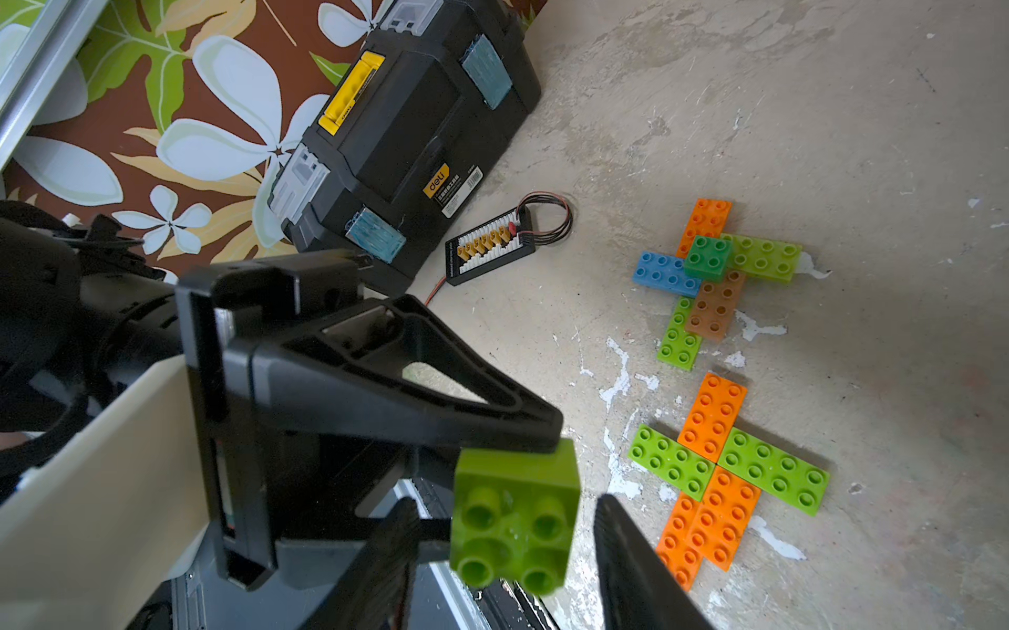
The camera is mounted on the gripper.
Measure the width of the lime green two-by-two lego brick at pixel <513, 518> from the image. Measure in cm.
About 3.1 cm, judging by the image.
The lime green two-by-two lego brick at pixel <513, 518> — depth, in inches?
Roughly 3.5 in from the viewpoint.
